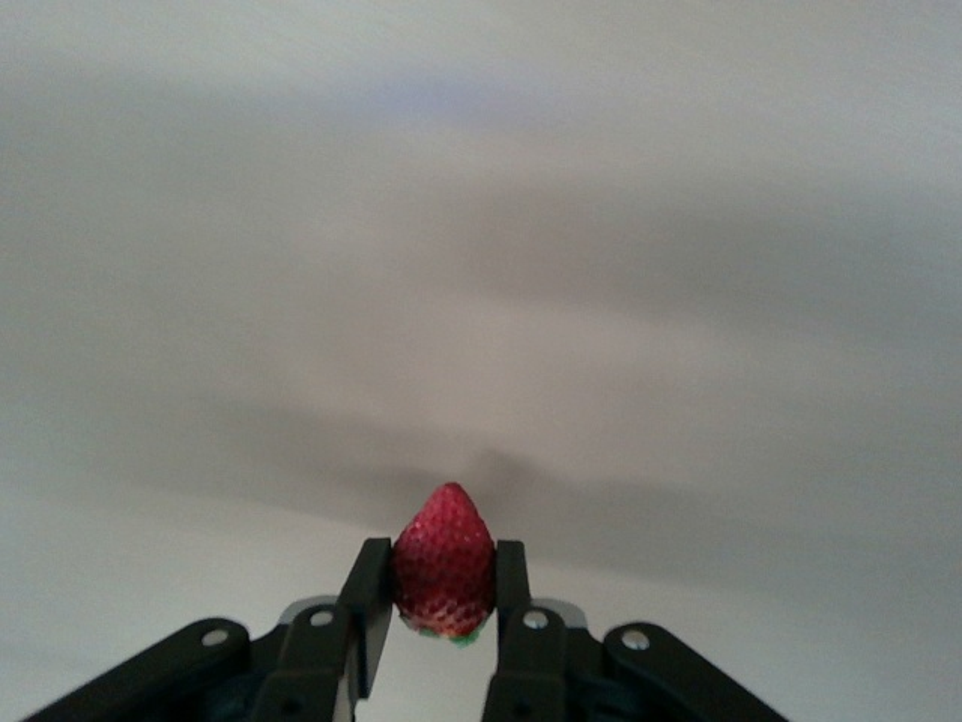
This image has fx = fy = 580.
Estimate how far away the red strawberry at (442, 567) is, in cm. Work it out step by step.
True size ≈ 3.7 cm
Edges: (442, 486), (442, 635)
Apparent size = 635 − 486 = 149 px
Distance from the camera = focal length × true size / apparent size = 580 × 3.7 / 149 = 14.4 cm
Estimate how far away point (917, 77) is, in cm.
13.3
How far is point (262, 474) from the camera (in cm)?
20.1
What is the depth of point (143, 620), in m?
0.238
